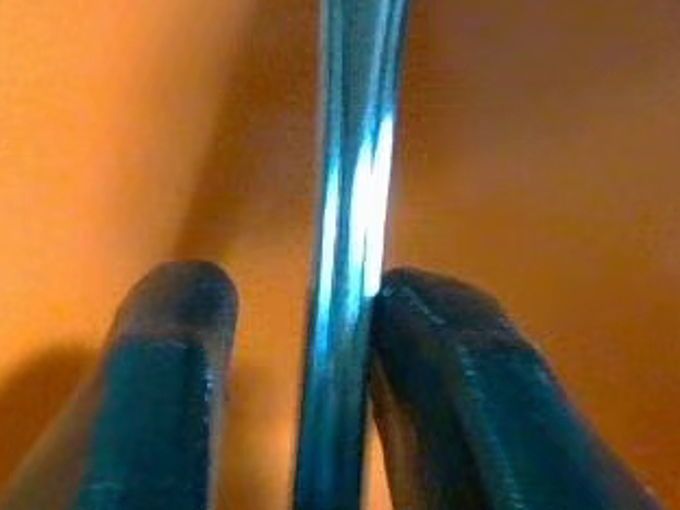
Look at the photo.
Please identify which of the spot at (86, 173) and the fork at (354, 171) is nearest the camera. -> the fork at (354, 171)
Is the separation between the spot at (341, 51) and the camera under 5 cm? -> no
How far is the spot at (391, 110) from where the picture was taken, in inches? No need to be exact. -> 4 in
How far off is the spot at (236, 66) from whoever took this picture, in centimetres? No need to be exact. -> 11 cm
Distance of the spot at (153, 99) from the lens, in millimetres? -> 118 mm
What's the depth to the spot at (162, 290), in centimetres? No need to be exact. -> 9 cm
